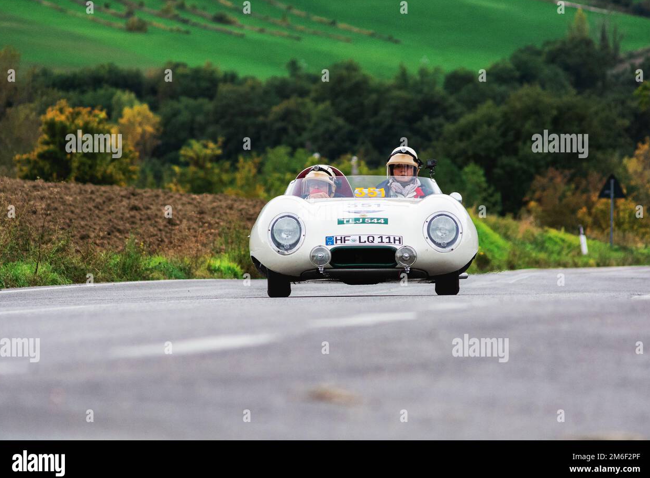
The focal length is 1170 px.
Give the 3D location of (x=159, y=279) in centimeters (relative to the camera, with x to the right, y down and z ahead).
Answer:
(-235, 58, 1653)

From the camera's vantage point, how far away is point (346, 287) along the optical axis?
14.1 meters

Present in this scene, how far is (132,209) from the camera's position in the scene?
2319 centimetres

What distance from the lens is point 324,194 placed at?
1151cm

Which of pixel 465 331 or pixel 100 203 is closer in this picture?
pixel 465 331

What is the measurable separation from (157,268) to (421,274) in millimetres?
7376

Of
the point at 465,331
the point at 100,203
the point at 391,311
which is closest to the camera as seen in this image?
the point at 465,331

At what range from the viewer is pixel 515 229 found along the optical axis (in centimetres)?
3443

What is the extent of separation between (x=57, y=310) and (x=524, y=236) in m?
26.1

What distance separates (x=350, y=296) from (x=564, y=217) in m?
45.8

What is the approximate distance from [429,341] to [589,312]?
251 cm

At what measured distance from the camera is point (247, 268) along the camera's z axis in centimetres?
1897

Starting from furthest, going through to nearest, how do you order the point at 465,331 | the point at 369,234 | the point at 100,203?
the point at 100,203 > the point at 369,234 > the point at 465,331

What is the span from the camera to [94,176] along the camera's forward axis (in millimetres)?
44941

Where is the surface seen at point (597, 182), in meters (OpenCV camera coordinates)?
(16.02, -3.29, 68.35)

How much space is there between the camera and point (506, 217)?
1539 inches

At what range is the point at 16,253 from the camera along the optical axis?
1593cm

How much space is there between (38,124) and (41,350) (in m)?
74.9

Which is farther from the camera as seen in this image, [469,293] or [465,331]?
[469,293]

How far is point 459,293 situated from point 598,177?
2388 inches

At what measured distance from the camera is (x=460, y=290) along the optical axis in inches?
524

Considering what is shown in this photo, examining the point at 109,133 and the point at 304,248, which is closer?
the point at 304,248
